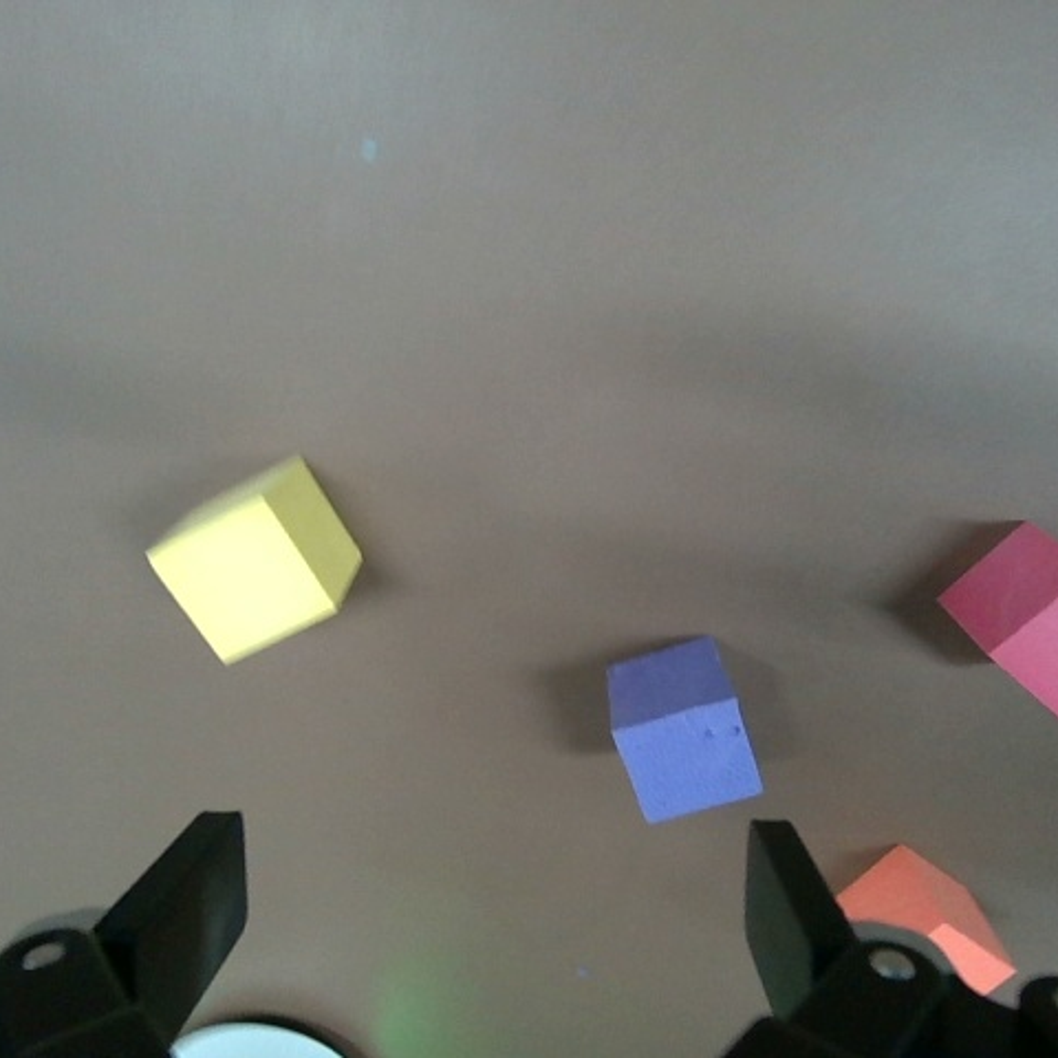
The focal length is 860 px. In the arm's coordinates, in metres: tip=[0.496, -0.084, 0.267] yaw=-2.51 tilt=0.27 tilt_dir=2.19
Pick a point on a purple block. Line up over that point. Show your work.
Purple block: at (673, 706)
Where the gripper would land: (531, 466)
Offset right in the picture ≈ 0.066 m
Offset up in the picture ≈ -0.106 m
Picture right, in the arm's axes = (cos(yaw), sin(yaw)) = (cos(-2.51), sin(-2.51)) = (-0.807, -0.590)
Picture up, in the arm's axes = (-sin(yaw), cos(yaw)) = (0.590, -0.807)
Move = offset right * picture right + offset up * picture up = 0.066 * (-0.807, -0.590) + (-0.106) * (0.590, -0.807) = (-0.116, 0.047) m
Target = tip + move = (0.496, -0.084) + (-0.116, 0.047) = (0.380, -0.037) m
Length of the move = sqrt((-0.116)^2 + 0.047^2) = 0.125 m
Already lined up (within 0.02 m)? 0.125 >= 0.02, so no
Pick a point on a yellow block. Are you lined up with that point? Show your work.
Yellow block: at (263, 563)
Where the gripper would land: (531, 466)
Offset right in the picture ≈ -0.118 m
Offset up in the picture ≈ -0.025 m
Picture right, in the arm's axes = (cos(yaw), sin(yaw)) = (cos(-2.51), sin(-2.51)) = (-0.807, -0.590)
Picture up, in the arm's axes = (-sin(yaw), cos(yaw)) = (0.590, -0.807)
Move = offset right * picture right + offset up * picture up = -0.118 * (-0.807, -0.590) + (-0.025) * (0.590, -0.807) = (0.080, 0.090) m
Target = tip + move = (0.496, -0.084) + (0.080, 0.090) = (0.576, 0.006) m
Length of the move = sqrt(0.080^2 + 0.090^2) = 0.120 m
Lined up (within 0.02 m)? 0.120 >= 0.02, so no
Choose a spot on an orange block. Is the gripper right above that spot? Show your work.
Orange block: at (909, 893)
Where the gripper would land: (531, 466)
Offset right in the picture ≈ 0.210 m
Offset up in the picture ≈ -0.252 m
Picture right, in the arm's axes = (cos(yaw), sin(yaw)) = (cos(-2.51), sin(-2.51)) = (-0.807, -0.590)
Picture up, in the arm's axes = (-sin(yaw), cos(yaw)) = (0.590, -0.807)
Move = offset right * picture right + offset up * picture up = 0.210 * (-0.807, -0.590) + (-0.252) * (0.590, -0.807) = (-0.318, 0.079) m
Target = tip + move = (0.496, -0.084) + (-0.318, 0.079) = (0.178, -0.005) m
Length of the move = sqrt((-0.318)^2 + 0.079^2) = 0.328 m
Lined up (within 0.02 m)? 0.328 >= 0.02, so no
